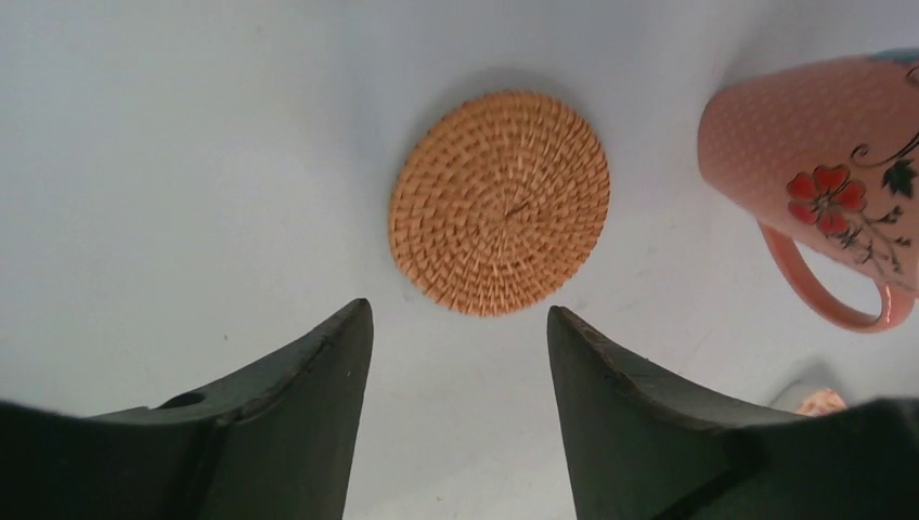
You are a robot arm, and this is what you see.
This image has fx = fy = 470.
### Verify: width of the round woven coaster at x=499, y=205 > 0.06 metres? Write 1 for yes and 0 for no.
1

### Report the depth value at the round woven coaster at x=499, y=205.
About 7.7 inches

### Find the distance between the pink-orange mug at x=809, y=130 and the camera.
About 6.5 inches

